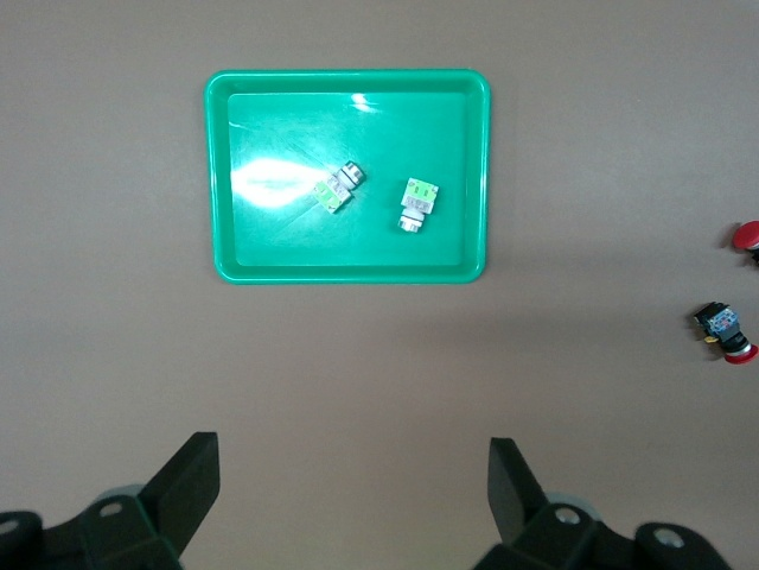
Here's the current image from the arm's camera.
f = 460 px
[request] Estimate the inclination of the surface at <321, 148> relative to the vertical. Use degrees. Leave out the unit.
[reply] 90
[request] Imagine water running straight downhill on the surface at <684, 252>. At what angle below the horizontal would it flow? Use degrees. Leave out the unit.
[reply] 0
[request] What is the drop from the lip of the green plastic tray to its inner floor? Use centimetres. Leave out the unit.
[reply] 2.3
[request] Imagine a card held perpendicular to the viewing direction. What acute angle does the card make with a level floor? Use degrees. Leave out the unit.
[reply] 9
